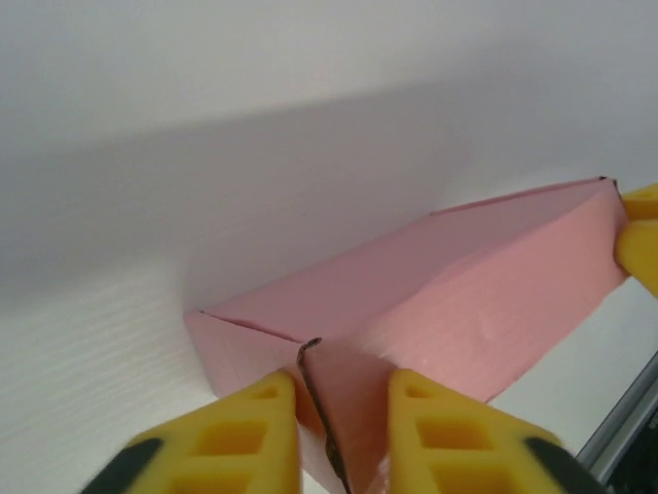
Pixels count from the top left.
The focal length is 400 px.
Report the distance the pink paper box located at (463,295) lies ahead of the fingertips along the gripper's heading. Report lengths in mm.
about 21mm
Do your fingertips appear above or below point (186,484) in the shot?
above
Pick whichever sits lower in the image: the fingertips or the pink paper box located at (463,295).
the fingertips
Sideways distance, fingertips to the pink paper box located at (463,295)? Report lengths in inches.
right by 1.3in
